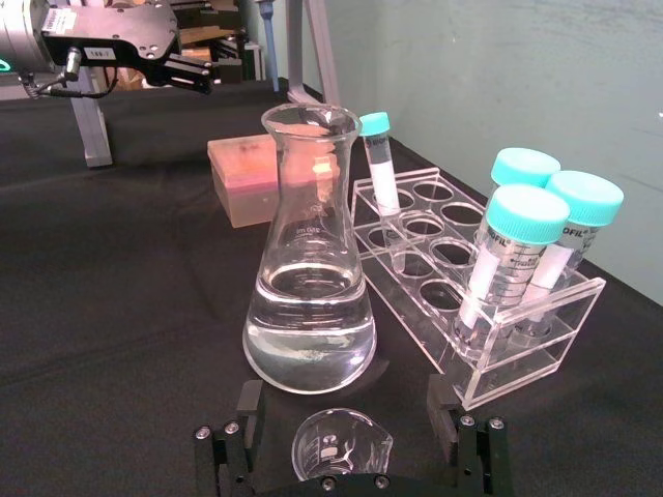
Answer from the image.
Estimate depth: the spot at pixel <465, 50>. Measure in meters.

0.739 meters

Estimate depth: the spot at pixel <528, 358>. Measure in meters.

0.250 meters

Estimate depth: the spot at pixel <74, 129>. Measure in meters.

0.545 meters

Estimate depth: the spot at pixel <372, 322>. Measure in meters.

0.247 meters

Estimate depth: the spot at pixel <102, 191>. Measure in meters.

0.417 meters

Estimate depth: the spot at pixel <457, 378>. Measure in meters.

0.241 meters

